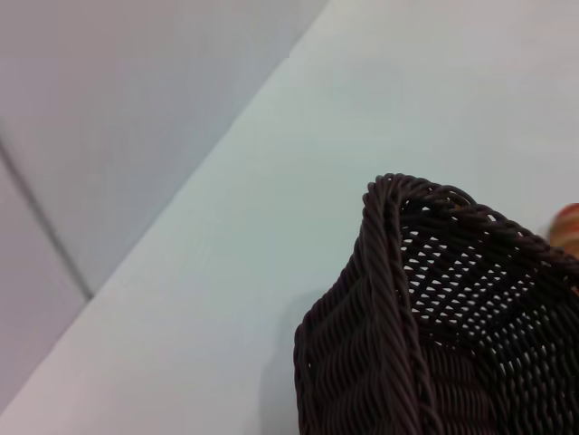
<question>How far does the camera sit from the spot at pixel (186,416)?</question>
<answer>Its depth is about 375mm.</answer>
<question>does the spot at pixel (195,321) sit further than 200mm away from the lens</question>
<answer>yes</answer>
<question>Of the two, the spot at pixel (140,246) and the spot at pixel (248,53), which is closest to the camera?</question>
<answer>That would be the spot at pixel (140,246).</answer>
